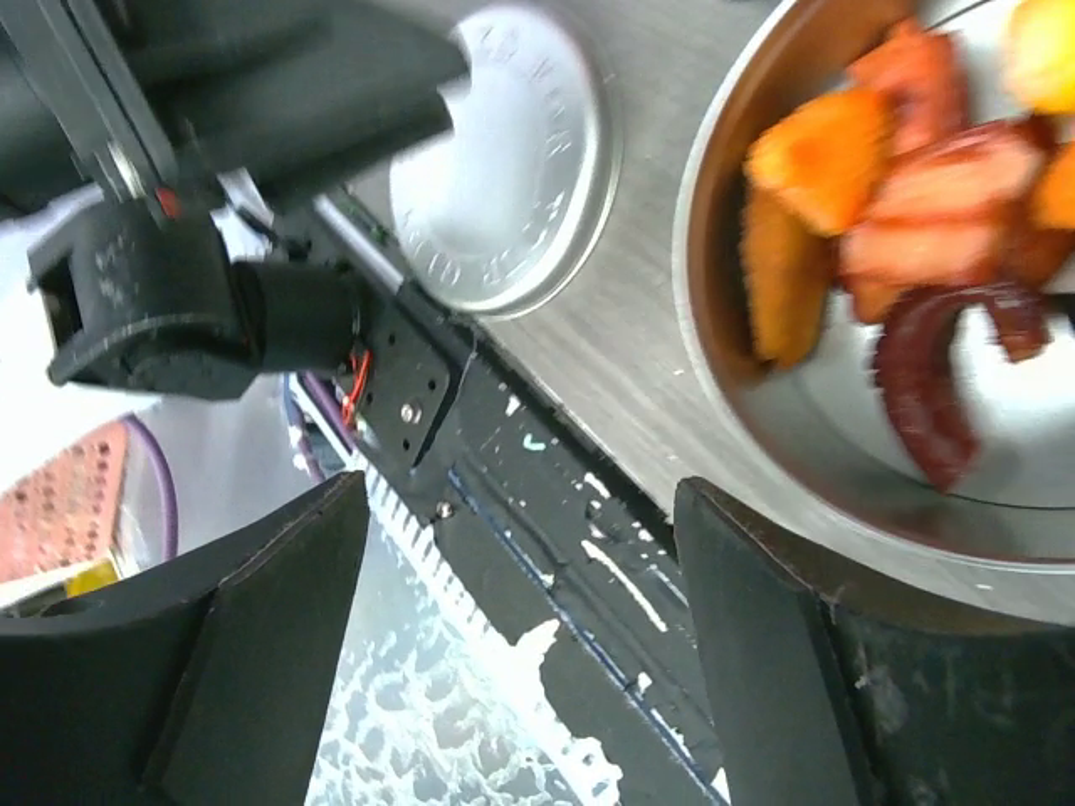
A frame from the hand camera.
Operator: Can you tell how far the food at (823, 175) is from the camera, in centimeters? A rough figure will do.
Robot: Estimated at 16 cm.
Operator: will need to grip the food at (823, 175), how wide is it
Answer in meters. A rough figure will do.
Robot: I'd put it at 0.03 m.
